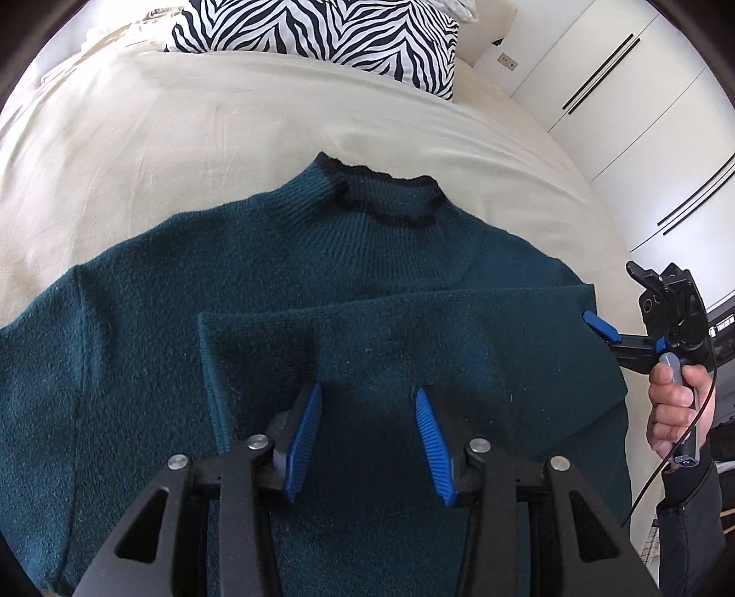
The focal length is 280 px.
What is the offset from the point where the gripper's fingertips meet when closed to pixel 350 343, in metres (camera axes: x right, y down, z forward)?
(-0.008, -0.023, 0.002)

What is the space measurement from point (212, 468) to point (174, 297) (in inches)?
3.15

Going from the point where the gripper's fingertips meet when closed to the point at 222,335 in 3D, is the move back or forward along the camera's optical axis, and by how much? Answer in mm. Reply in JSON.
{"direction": "back", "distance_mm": 21}

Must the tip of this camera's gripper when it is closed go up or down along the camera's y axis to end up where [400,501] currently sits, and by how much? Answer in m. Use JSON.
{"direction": "down", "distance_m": 0.053}

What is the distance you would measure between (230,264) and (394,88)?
41.1 cm

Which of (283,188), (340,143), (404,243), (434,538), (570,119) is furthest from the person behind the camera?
(570,119)

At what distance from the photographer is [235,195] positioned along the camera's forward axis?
145mm

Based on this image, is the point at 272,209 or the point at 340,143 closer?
the point at 272,209

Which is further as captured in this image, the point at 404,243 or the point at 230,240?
the point at 404,243

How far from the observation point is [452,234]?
0.637 feet

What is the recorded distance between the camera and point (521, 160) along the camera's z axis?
1.275ft

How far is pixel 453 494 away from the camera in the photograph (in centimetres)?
6.0

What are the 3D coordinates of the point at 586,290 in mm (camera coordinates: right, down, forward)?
(251, -32, 253)

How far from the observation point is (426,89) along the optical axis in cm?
40.3

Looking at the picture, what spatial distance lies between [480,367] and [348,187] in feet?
0.438

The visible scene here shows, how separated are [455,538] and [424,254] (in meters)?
0.172

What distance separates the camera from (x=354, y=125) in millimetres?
226

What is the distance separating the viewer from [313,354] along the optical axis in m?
0.125

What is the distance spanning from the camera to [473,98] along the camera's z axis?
0.513 m

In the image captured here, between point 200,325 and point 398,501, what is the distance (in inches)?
4.80

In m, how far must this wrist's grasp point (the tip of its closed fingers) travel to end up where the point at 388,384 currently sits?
0.010

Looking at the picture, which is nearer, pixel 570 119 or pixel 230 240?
pixel 230 240

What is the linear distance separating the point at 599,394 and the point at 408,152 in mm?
300

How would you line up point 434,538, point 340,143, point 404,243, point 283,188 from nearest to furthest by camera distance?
1. point 434,538
2. point 283,188
3. point 404,243
4. point 340,143

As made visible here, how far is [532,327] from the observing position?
191mm

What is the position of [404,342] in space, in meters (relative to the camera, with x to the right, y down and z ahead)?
(0.018, 0.013, 0.144)

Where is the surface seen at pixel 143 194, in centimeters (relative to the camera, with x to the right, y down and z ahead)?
(-13.8, -7.6, 11.9)
